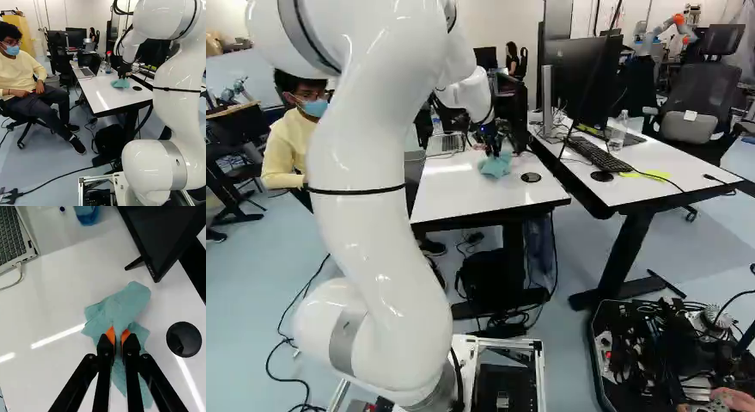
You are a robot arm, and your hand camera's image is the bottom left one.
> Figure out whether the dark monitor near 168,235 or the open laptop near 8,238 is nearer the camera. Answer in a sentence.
In this photo, of the open laptop near 8,238 and the dark monitor near 168,235, the one closer to the camera is the dark monitor.
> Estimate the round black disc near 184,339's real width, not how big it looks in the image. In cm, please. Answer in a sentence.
The span of the round black disc near 184,339 from edge to edge is 9.1cm.
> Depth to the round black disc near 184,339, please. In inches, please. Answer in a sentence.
The estimated depth of the round black disc near 184,339 from the camera is 10.3in.
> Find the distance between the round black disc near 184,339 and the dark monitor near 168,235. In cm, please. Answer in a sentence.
The straight-line distance between the round black disc near 184,339 and the dark monitor near 168,235 is 23.3cm.
